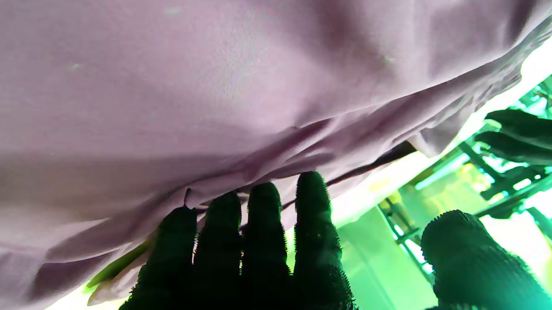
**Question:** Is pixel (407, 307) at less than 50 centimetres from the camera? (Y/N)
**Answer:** N.

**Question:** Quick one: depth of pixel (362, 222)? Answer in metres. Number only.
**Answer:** 0.893

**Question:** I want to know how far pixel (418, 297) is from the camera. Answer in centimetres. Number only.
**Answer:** 81.3

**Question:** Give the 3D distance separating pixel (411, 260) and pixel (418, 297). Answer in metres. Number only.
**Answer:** 0.117

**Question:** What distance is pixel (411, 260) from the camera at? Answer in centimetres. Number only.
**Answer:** 89.4

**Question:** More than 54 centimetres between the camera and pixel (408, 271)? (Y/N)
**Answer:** Y.

